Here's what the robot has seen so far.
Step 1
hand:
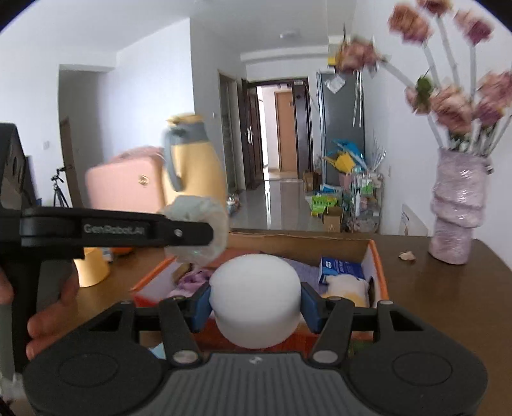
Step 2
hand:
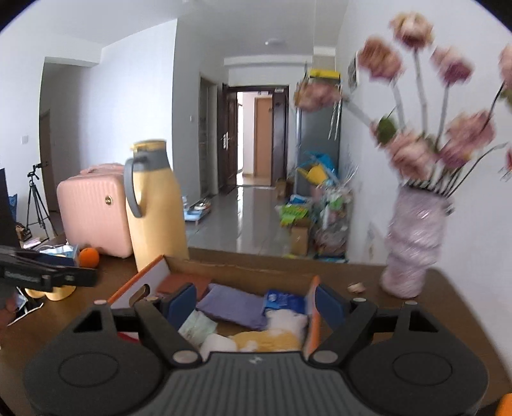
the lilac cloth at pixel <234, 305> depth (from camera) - 40 centimeters
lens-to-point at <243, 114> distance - 465 centimeters
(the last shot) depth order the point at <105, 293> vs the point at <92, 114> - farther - the point at <92, 114>
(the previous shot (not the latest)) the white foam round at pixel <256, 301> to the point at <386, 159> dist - 199 centimeters
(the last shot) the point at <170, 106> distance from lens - 242 centimeters
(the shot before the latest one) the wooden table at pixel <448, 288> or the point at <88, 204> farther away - the point at <88, 204>
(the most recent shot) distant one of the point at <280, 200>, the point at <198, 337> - the point at <280, 200>
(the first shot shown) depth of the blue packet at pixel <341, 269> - 38 centimeters
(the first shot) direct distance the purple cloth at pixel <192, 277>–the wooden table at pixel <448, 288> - 47 centimeters
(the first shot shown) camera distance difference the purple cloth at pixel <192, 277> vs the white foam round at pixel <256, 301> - 25 centimeters
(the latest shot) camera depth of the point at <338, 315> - 11 centimeters
